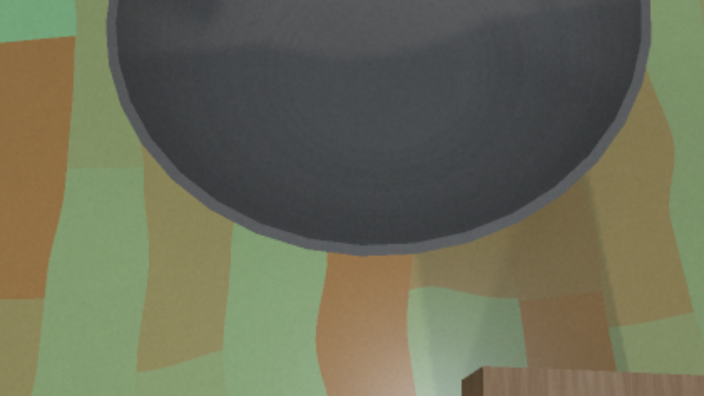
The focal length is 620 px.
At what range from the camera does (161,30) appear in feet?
0.697

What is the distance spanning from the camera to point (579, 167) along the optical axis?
168 mm

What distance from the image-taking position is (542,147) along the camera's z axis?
196 millimetres

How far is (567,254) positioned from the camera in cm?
20.4

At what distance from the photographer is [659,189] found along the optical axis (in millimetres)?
210

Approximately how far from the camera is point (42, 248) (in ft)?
0.721

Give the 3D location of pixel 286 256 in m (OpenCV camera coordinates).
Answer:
(-0.022, 0.020, 0.212)

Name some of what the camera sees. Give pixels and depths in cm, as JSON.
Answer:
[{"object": "bowl", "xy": [378, 62], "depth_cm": 23.1}]

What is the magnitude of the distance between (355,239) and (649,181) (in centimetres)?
11.1

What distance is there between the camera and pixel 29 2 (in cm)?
25.6

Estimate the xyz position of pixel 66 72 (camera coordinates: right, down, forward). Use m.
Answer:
(-0.108, -0.048, 0.244)

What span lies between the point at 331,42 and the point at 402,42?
1.05 inches

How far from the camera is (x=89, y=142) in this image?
0.232 meters
